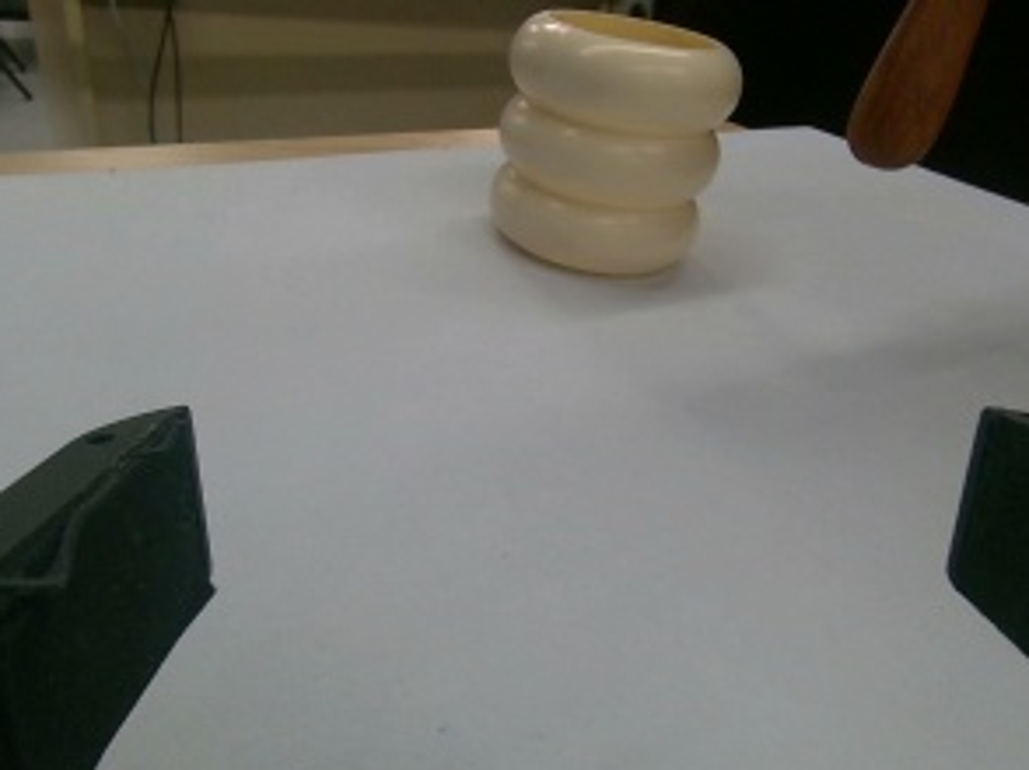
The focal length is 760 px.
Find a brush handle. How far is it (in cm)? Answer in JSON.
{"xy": [915, 82], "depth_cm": 25.7}
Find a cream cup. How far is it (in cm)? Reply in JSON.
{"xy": [617, 141], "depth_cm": 31.8}
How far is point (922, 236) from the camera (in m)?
0.472
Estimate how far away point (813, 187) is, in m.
0.524
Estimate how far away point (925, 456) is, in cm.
26.9
